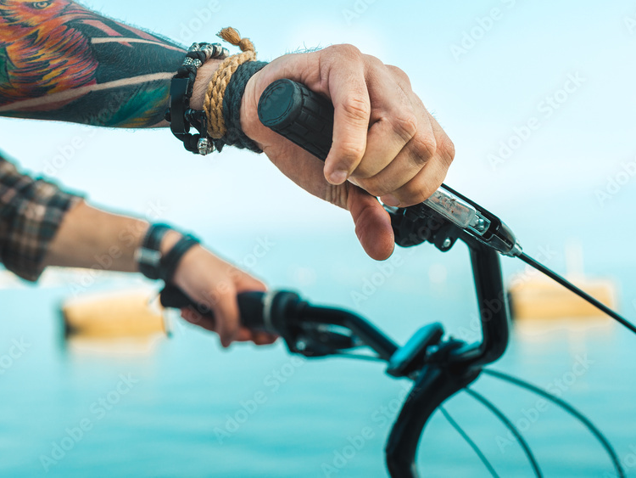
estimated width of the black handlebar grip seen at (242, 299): 4 cm.
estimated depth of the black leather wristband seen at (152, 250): 92 cm.
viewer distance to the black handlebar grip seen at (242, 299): 87 cm.
